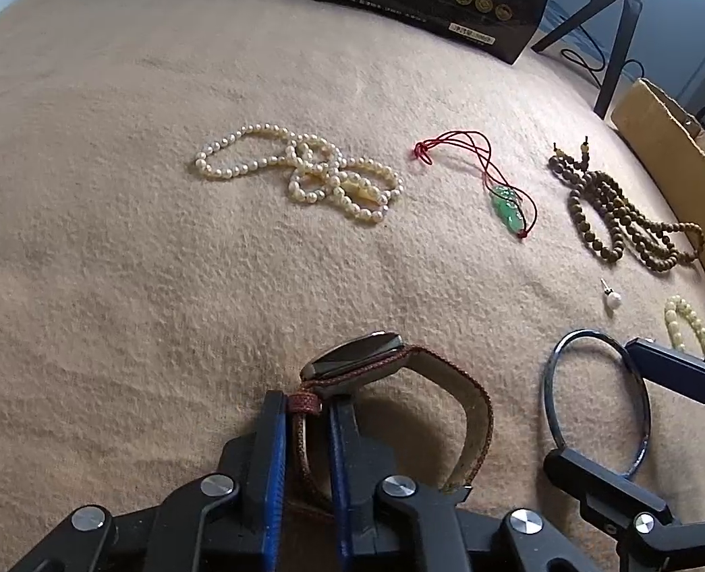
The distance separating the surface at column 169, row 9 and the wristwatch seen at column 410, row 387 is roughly 0.30 meters.
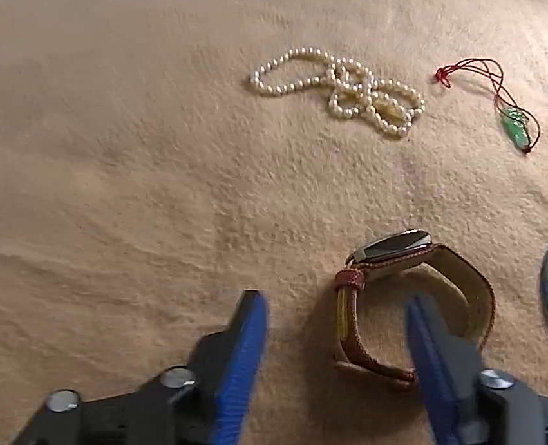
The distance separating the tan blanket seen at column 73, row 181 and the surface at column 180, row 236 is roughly 0.05 meters.
